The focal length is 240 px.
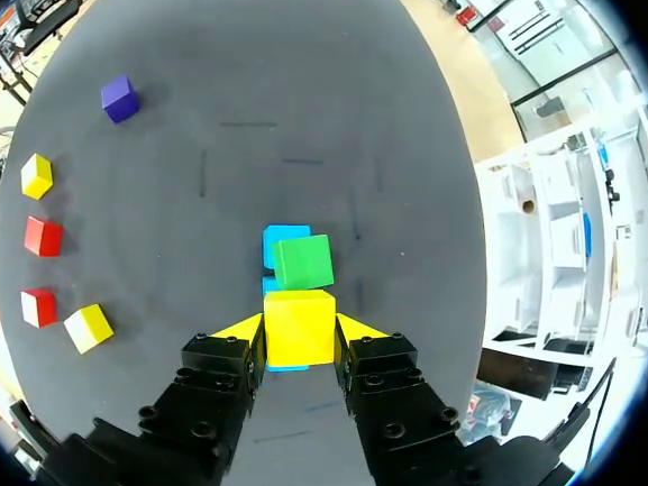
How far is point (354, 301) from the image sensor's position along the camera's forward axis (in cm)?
20.8

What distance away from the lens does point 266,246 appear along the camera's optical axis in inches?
6.62

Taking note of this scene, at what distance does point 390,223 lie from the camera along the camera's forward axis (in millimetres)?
226

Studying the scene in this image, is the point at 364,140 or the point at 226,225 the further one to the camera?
the point at 364,140

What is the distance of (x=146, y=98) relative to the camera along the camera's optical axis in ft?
0.492

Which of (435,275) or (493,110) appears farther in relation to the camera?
(493,110)

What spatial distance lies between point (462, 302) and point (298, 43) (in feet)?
1.240

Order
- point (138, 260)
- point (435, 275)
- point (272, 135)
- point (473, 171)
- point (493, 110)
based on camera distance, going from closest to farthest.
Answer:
point (138, 260) < point (272, 135) < point (435, 275) < point (473, 171) < point (493, 110)

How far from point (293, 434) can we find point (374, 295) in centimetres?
16.6

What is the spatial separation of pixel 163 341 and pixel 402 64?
0.439m

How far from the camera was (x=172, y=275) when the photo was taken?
15.8 cm

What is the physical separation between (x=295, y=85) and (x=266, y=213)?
0.140 meters

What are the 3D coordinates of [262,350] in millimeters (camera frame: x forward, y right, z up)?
(101, -28, -51)

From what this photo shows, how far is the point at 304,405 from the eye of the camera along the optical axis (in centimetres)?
18.5

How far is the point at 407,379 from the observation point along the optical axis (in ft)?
0.222

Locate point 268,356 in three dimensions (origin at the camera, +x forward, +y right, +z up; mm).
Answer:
(104, -26, -56)

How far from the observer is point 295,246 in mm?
134

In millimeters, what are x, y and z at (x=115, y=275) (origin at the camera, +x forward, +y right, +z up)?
(138, -171, -30)

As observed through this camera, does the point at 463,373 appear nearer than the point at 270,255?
No

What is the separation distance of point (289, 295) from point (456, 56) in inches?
108.45

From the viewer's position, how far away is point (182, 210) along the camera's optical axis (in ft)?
0.536

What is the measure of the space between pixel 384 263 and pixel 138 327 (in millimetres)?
229

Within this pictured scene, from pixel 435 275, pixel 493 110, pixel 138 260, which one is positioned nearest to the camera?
pixel 138 260
